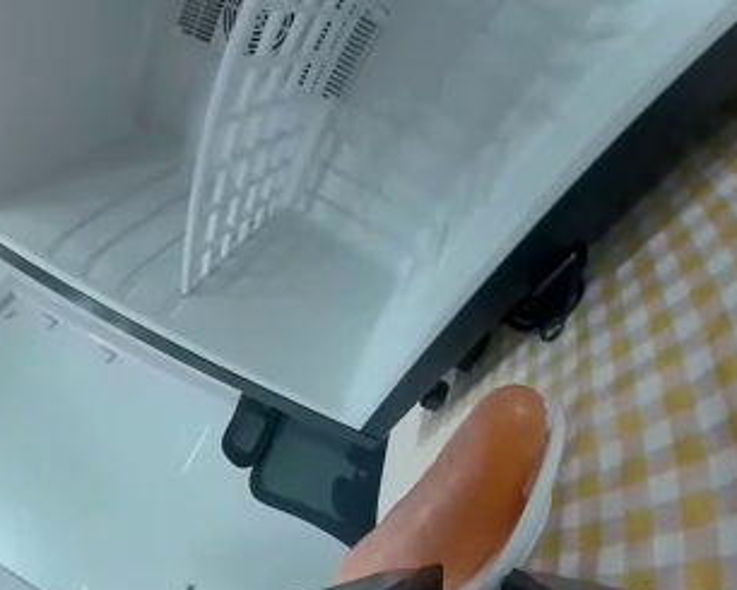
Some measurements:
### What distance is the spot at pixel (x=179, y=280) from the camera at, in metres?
0.313

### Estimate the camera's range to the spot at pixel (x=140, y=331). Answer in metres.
0.286

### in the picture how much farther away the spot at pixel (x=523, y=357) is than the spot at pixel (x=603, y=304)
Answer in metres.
0.051

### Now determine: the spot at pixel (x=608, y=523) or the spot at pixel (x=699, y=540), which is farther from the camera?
spot at pixel (x=608, y=523)

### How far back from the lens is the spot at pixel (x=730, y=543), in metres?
0.046

